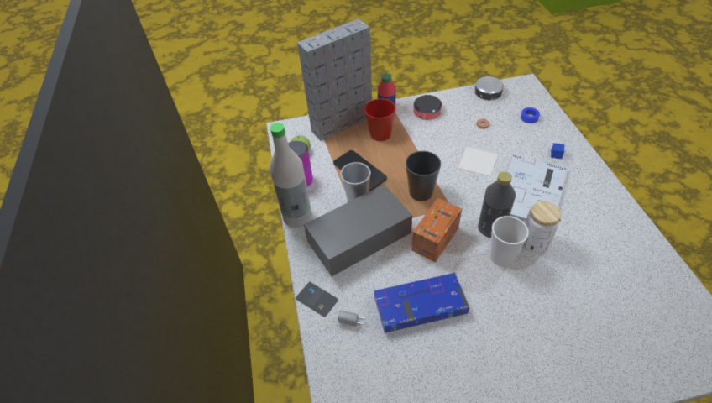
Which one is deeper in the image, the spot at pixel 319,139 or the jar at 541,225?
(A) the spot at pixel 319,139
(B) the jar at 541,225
A
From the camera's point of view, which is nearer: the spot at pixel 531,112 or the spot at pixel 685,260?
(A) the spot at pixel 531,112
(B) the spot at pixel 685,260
A
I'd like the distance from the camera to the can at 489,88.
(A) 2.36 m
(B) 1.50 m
B
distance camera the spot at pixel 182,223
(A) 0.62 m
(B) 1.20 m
B
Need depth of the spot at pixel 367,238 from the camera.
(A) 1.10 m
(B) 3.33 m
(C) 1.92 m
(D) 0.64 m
A
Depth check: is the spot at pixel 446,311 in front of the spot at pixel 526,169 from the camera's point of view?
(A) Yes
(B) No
A
